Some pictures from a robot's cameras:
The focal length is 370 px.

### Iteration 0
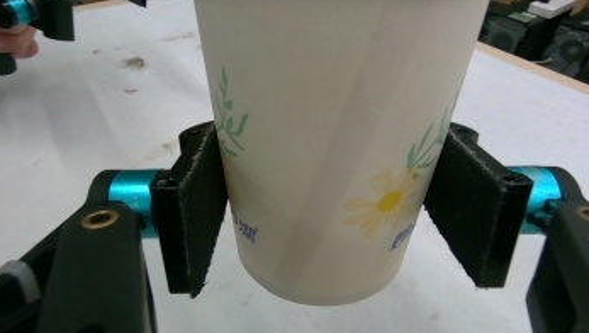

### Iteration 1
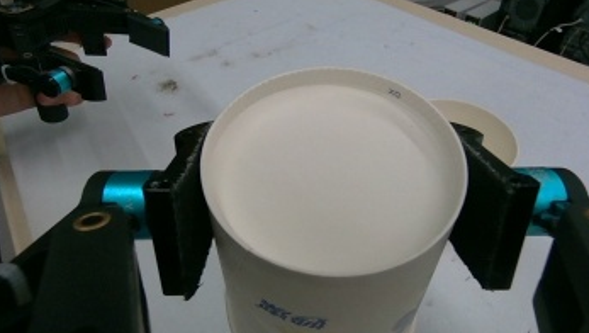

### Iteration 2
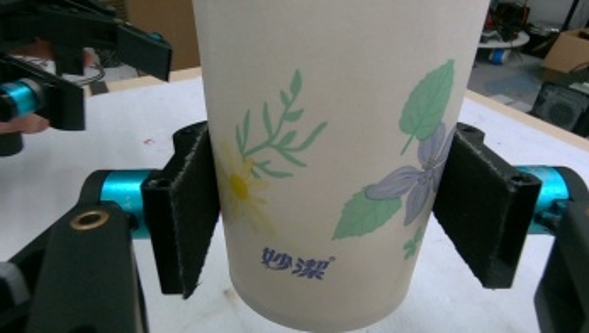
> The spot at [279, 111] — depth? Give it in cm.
7.1 cm
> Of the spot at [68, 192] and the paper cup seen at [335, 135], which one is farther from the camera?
The spot at [68, 192]
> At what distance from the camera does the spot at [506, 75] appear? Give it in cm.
239.4 cm
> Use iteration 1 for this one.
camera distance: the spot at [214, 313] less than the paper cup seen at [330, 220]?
No
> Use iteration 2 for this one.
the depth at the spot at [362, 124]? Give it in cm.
7.0 cm
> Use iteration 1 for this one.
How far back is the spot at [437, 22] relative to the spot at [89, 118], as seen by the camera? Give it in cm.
10.7 cm
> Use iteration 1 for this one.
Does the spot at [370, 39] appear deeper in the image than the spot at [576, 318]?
Yes
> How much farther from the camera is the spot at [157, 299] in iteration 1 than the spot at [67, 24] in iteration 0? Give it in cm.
3.5 cm
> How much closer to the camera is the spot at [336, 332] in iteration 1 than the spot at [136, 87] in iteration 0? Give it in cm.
25.5 cm
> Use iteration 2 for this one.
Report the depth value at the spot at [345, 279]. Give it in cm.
8.8 cm
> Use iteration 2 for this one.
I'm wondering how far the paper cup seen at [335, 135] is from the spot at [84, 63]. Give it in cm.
24.8 cm
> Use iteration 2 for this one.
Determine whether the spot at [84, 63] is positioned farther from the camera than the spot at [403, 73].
Yes
